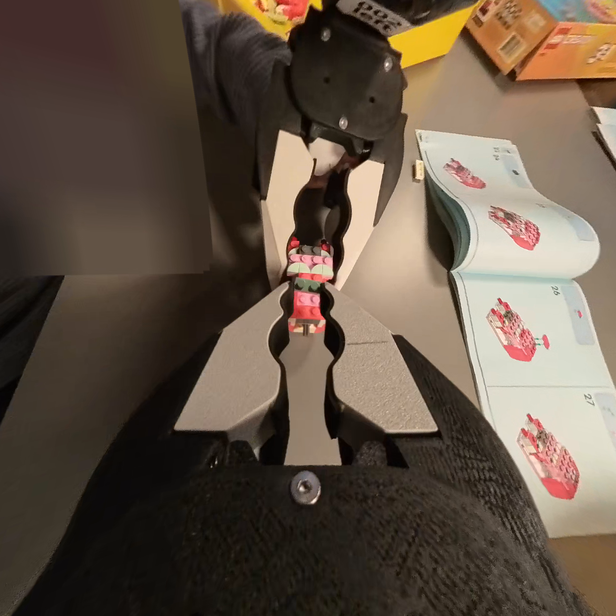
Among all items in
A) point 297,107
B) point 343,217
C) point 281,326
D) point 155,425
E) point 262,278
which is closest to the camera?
point 155,425

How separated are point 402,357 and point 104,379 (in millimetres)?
191

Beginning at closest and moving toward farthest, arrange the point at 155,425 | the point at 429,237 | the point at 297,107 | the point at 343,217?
the point at 155,425
the point at 297,107
the point at 343,217
the point at 429,237

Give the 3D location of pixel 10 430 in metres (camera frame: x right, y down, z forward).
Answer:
(-0.180, 0.074, 0.156)

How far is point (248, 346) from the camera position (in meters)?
0.090

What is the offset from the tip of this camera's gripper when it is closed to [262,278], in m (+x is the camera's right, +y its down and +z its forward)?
(-0.037, -0.011, 0.060)

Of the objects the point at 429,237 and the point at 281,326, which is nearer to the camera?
the point at 281,326

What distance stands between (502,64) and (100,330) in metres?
0.568

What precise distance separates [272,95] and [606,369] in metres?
0.333

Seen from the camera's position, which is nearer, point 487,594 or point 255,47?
point 487,594

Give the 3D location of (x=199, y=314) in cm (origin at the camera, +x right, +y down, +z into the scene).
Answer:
(-8.2, 0.5, 19.6)

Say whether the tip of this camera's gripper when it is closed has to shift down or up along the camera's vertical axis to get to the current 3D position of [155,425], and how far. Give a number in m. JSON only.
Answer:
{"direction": "down", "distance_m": 0.043}

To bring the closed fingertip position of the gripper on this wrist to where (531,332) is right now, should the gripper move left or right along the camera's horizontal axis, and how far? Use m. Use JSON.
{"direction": "right", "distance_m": 0.194}

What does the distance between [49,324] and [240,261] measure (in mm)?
139

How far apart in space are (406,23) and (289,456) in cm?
24.2

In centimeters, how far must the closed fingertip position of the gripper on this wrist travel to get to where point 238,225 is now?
11.3

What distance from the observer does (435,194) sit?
26.5 cm

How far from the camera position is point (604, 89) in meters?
0.395

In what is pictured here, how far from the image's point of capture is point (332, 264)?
0.628 ft

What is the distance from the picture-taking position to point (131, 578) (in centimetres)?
4.0

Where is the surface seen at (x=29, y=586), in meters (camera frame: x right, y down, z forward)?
(-0.144, 0.144, 0.134)

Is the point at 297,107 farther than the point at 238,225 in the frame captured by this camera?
No

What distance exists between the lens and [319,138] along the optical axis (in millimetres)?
174

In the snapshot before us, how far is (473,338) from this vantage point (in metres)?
0.215

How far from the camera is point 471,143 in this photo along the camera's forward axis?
30.8cm

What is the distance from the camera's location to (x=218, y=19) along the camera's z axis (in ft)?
0.670

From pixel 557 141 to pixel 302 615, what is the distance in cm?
50.5
